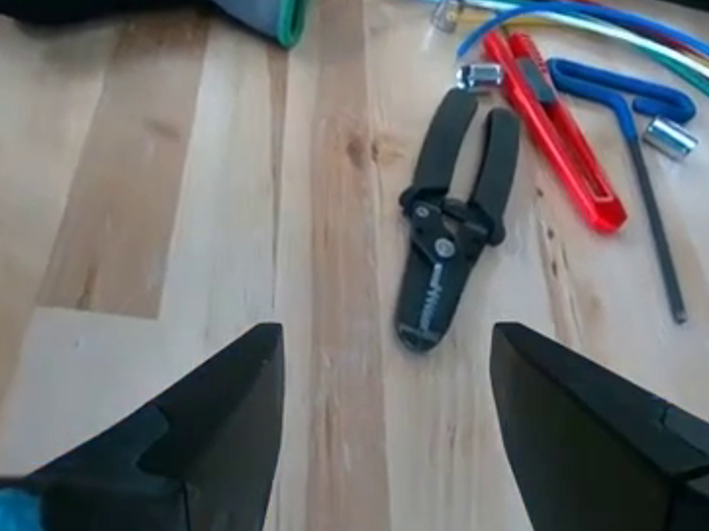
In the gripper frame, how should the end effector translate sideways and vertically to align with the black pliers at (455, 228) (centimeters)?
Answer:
Right by 4.3 centimeters; down by 3.8 centimeters
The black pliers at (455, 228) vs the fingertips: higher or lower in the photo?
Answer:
Higher
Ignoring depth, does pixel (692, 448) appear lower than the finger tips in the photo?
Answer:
Yes
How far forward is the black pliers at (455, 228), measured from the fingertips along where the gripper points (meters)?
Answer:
~0.180 meters
